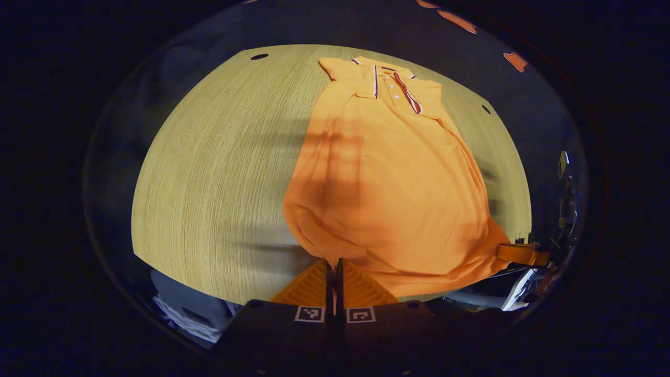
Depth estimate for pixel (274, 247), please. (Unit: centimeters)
18.1 cm.
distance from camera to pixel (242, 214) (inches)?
7.4 in.
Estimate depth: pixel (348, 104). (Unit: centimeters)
25.5 cm.
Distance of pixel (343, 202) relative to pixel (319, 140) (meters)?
0.104 m.
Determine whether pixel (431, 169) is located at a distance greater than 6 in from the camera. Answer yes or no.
Yes.
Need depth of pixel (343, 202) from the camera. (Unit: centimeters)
19.8 cm.
